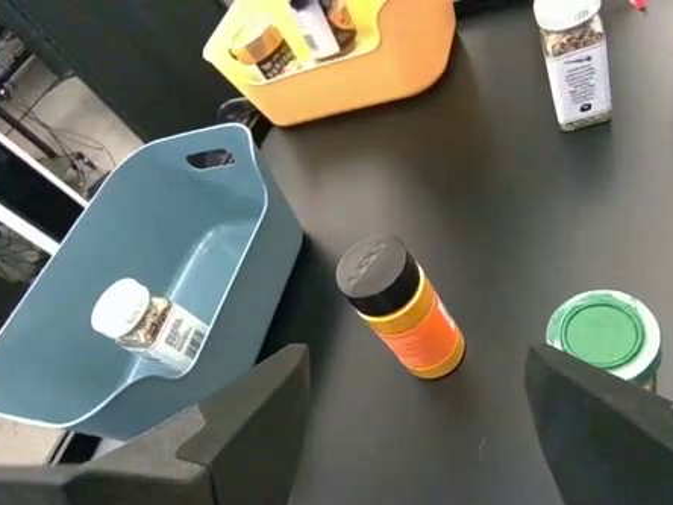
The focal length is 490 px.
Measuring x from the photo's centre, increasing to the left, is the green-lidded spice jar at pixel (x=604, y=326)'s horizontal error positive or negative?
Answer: Negative
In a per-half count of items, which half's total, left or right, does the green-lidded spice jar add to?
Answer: Right
